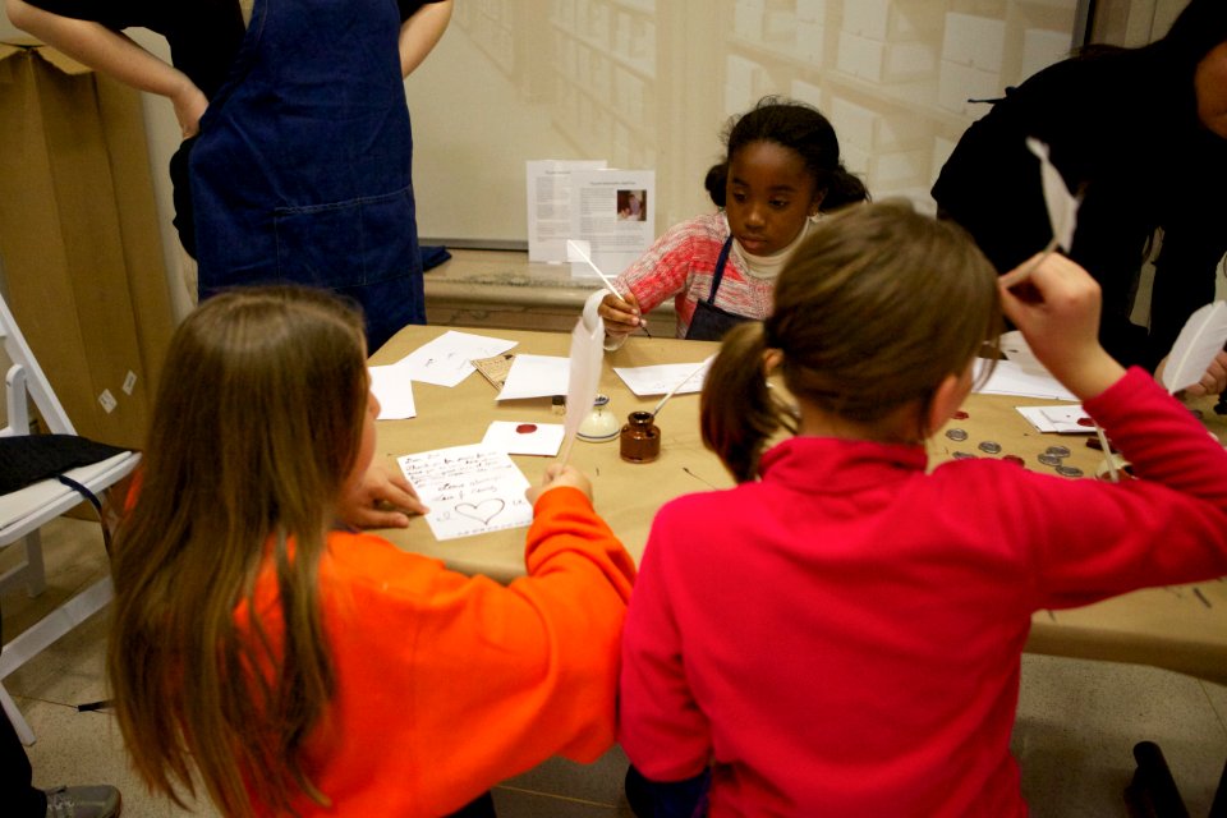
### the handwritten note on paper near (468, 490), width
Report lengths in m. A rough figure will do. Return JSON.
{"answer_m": 0.12}

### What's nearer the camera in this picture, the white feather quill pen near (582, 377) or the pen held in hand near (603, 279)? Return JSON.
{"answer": "white feather quill pen"}

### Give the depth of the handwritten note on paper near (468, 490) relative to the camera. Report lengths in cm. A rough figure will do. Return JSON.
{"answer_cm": 154}

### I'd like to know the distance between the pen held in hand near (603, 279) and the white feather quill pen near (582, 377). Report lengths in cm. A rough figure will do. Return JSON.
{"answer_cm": 57}

